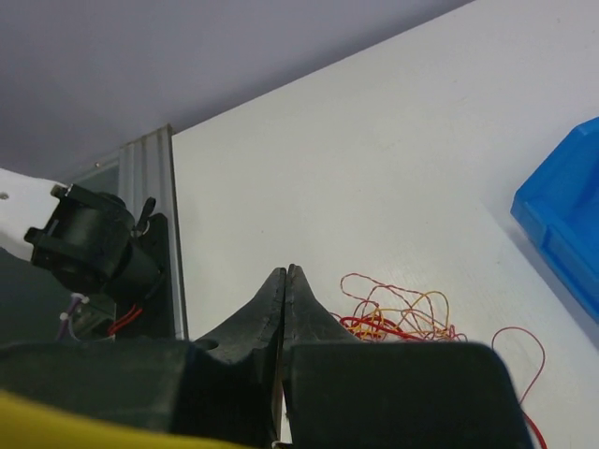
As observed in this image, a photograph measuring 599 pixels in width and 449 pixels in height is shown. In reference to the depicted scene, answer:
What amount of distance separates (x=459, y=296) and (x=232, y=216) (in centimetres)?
27.7

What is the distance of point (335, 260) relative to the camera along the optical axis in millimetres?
391

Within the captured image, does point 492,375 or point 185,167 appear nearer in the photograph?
point 492,375

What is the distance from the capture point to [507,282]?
0.328m

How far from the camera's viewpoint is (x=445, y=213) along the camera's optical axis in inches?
15.02

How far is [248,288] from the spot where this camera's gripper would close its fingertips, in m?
0.265

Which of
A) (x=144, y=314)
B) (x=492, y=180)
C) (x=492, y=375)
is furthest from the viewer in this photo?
(x=144, y=314)

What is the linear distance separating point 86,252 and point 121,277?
67 mm

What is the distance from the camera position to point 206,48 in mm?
535

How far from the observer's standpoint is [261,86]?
602 mm

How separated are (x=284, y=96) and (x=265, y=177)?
0.522 ft

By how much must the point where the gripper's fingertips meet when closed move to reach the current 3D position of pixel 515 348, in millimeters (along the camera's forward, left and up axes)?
(149, -180, -80)

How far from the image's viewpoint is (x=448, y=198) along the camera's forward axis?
0.389 m

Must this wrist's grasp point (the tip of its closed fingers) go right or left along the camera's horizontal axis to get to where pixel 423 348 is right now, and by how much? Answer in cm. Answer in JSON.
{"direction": "right", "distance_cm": 1.6}

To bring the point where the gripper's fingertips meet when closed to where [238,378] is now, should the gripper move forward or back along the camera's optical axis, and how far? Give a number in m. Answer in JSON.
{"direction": "back", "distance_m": 0.104}

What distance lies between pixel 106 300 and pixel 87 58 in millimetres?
333

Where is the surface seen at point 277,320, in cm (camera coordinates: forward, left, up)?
(9.1, 0.6, -2.3)

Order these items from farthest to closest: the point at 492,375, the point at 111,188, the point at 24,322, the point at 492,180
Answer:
1. the point at 111,188
2. the point at 24,322
3. the point at 492,180
4. the point at 492,375

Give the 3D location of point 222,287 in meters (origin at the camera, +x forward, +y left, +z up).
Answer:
(0.416, 0.089, -0.068)

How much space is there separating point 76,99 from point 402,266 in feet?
1.724

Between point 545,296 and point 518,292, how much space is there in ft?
0.067

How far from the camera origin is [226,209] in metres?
0.478

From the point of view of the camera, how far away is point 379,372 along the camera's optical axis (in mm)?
32

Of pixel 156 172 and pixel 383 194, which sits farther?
pixel 156 172

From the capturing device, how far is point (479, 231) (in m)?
0.360

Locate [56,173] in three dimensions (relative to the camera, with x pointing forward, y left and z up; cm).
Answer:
(64.0, 42.8, 9.4)

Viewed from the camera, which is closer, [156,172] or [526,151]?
[526,151]
